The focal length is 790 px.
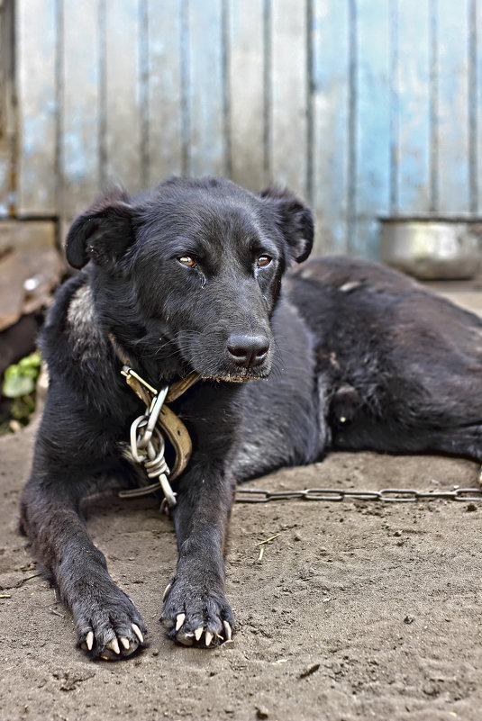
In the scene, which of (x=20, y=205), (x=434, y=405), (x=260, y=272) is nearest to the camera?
(x=260, y=272)

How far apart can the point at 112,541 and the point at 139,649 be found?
76 centimetres

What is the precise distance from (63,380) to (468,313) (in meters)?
2.30

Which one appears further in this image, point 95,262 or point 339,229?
point 339,229

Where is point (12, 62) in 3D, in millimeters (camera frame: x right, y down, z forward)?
(-1646, -2145, 5695)

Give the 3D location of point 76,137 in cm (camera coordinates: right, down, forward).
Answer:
(-115, -155, 550)

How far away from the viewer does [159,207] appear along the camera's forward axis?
288 centimetres

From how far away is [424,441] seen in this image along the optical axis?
3.76m

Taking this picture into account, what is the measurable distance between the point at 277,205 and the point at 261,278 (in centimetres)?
51

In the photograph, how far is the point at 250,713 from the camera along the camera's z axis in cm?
176

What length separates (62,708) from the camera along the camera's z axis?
1.80 m

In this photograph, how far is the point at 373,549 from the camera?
103 inches

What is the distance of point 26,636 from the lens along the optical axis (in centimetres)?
217

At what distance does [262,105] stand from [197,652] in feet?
14.4

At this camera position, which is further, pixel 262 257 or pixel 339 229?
pixel 339 229

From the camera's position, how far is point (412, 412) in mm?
3760

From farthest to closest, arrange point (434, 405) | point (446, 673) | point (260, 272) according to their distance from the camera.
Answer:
point (434, 405)
point (260, 272)
point (446, 673)

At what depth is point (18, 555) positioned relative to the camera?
9.06ft

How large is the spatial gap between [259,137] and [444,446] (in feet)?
9.52

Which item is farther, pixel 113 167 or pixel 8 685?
pixel 113 167

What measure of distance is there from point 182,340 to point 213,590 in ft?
2.83

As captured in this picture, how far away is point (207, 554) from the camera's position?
2.45 meters

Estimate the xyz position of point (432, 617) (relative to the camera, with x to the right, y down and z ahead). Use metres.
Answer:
(0.51, 0.69, 2.11)
